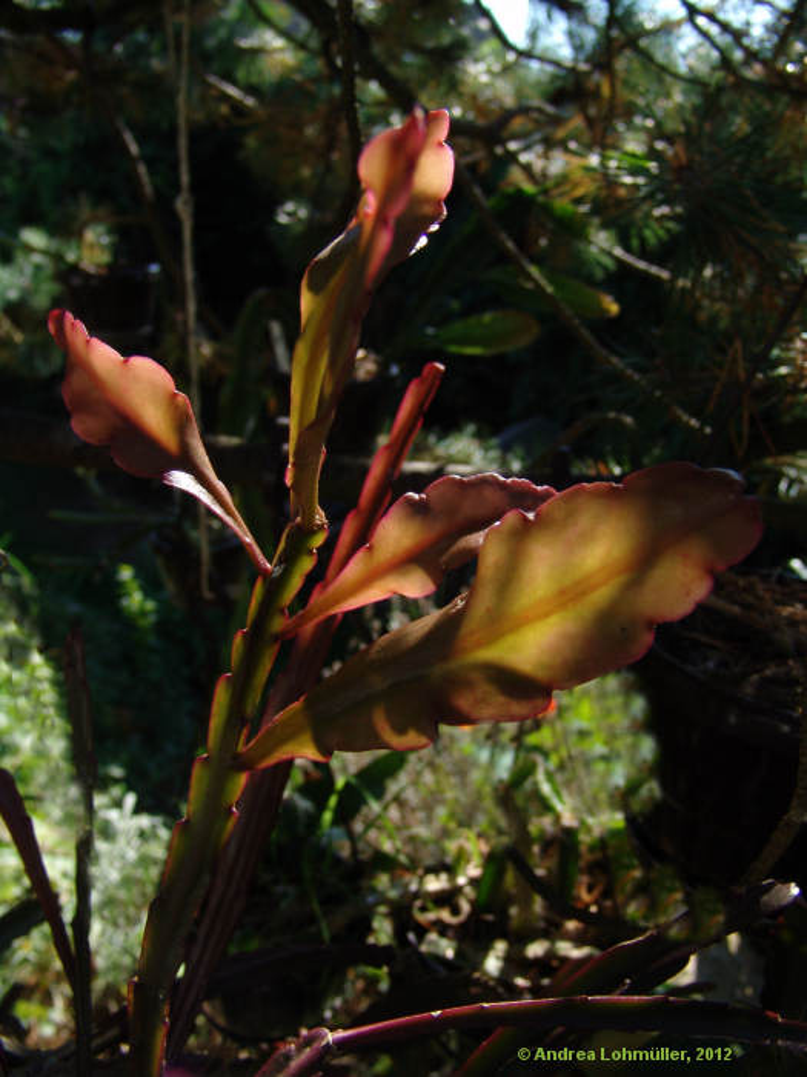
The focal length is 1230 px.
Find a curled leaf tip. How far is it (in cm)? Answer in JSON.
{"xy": [352, 280], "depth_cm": 32.4}
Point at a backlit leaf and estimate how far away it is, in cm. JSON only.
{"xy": [531, 616], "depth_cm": 34.1}
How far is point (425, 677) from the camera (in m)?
0.35
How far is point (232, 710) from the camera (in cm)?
38.3
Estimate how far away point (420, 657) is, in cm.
35.4
